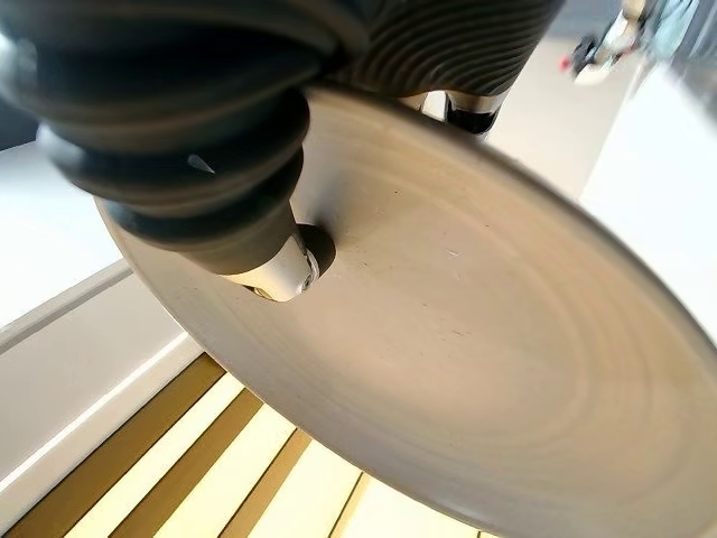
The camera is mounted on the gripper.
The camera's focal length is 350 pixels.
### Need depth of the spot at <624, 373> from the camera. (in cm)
Approx. 8.4 centimeters.

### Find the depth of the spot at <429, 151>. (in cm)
Approx. 6.6 centimeters.

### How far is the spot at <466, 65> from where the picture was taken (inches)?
Approx. 2.9 inches.

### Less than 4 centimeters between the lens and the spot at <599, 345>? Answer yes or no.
No.

